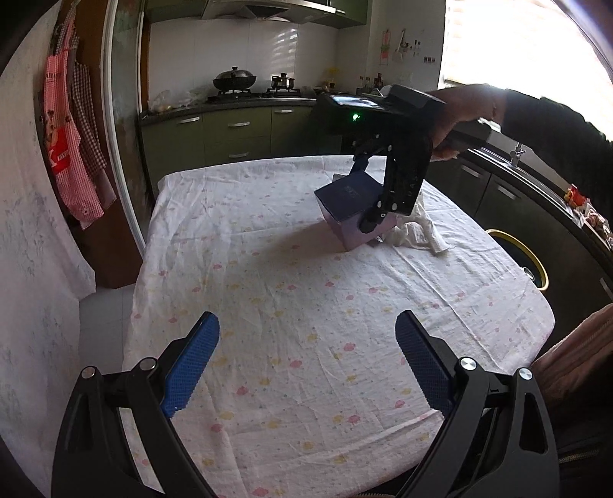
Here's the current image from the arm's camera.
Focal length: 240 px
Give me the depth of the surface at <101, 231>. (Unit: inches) Roughly 31.0 in.
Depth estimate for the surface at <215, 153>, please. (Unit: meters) Roughly 1.390 m.
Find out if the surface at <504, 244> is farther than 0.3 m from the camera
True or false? True.
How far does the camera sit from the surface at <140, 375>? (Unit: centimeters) Roughly 5.8 cm.
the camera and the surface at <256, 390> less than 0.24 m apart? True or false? True.
